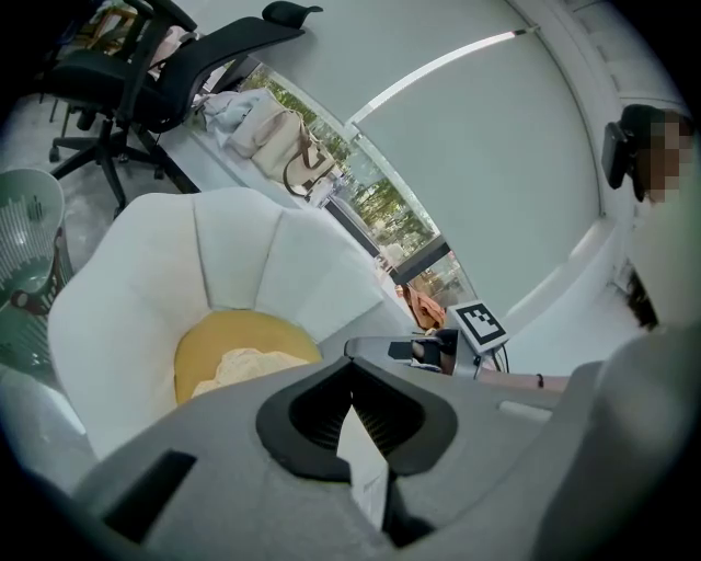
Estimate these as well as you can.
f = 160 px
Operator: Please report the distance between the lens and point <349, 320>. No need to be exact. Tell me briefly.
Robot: The camera sees point <349, 320> at a depth of 561 millimetres.
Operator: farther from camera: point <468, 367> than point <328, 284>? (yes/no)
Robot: No.
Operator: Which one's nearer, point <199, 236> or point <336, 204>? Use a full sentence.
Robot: Looking at point <199, 236> and point <336, 204>, the camera sits closer to point <199, 236>.
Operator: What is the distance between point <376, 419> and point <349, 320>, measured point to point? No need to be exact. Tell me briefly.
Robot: Between point <376, 419> and point <349, 320>, the distance is 488 millimetres.
